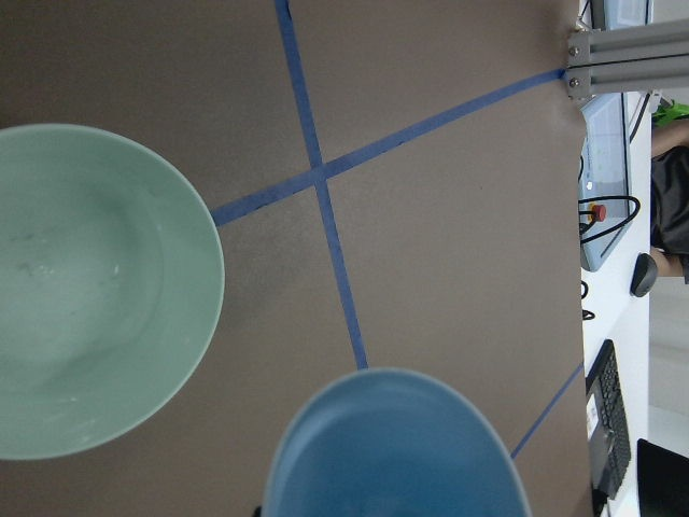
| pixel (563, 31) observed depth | 51.9 cm |
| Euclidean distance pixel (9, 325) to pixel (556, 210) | 53.2 cm |
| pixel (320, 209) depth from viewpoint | 31.6 cm |
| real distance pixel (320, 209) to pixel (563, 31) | 37.8 cm |
